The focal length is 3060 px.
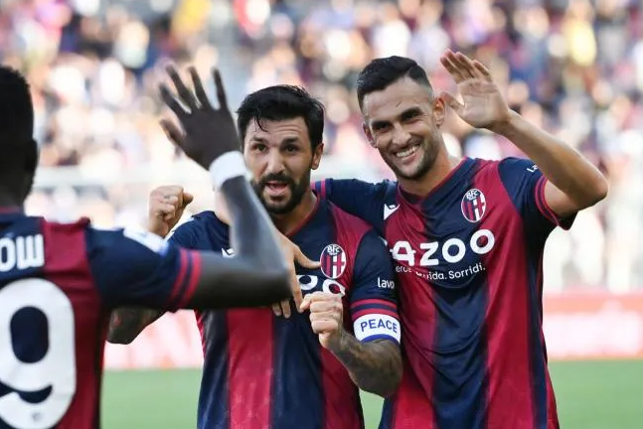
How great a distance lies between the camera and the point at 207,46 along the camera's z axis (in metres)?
51.2

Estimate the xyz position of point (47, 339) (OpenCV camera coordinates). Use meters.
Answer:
(-0.67, 0.30, 7.42)

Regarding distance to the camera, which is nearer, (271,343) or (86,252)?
(86,252)

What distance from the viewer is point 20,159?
24.8 feet

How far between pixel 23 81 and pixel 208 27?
44.4 m

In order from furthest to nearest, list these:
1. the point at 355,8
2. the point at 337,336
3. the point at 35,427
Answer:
1. the point at 355,8
2. the point at 337,336
3. the point at 35,427

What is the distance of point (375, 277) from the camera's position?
1059 centimetres

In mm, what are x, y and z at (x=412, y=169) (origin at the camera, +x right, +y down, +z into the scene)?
(329, -163, 11026)

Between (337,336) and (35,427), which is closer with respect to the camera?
(35,427)

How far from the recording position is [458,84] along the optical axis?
1067 centimetres

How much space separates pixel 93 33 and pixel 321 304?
137 feet

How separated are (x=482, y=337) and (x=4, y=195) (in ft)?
11.6

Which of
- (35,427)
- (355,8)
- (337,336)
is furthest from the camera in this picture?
(355,8)

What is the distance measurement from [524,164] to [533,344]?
68 centimetres

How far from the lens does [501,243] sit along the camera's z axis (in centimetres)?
1097

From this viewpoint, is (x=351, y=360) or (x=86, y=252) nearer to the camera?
(x=86, y=252)

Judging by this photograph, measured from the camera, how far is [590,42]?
4736 cm

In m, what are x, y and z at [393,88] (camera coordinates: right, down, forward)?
(0.26, -0.45, 10.96)

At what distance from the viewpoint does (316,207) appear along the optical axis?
10.9 meters

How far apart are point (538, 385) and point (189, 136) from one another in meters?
3.57

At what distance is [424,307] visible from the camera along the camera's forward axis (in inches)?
430

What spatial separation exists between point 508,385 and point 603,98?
35.0 meters

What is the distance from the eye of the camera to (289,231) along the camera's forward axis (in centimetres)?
1075
